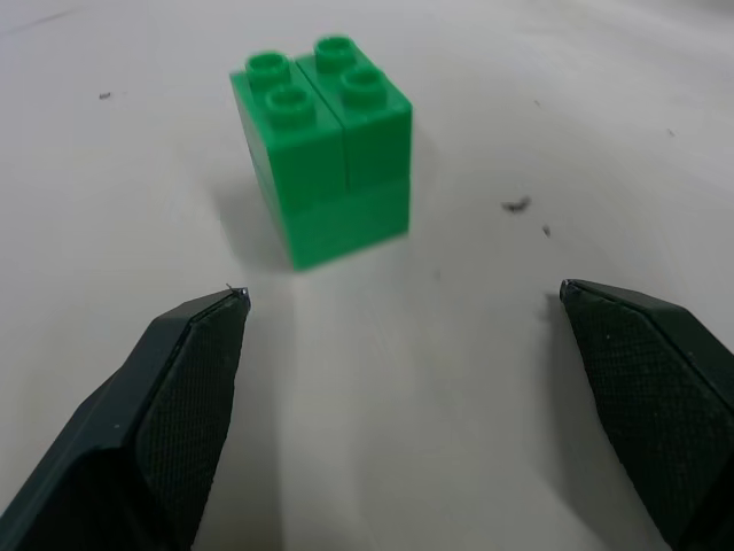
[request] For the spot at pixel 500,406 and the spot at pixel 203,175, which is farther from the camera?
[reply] The spot at pixel 203,175
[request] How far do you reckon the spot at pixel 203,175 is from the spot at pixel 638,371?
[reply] Approximately 5.0 inches
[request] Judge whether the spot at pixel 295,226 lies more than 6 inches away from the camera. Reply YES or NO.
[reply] NO
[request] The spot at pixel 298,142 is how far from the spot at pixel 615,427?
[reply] Approximately 3.1 inches
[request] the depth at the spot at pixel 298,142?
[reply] Approximately 3.5 inches
